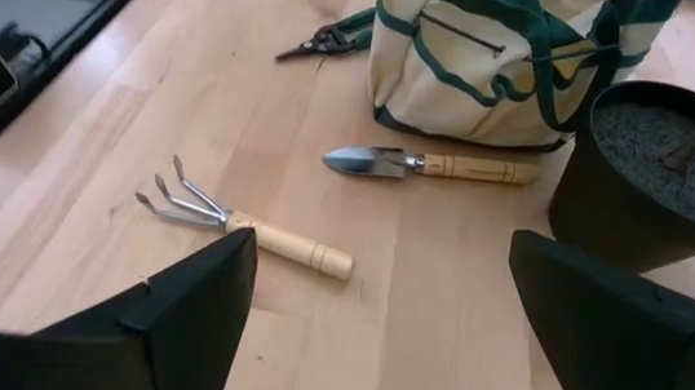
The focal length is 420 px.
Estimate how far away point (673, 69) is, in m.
0.46
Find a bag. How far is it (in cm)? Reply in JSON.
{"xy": [516, 25], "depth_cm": 26.0}
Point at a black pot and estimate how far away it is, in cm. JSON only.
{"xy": [611, 220], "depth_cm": 25.5}
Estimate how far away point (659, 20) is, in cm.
26.7
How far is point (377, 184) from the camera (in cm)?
33.0
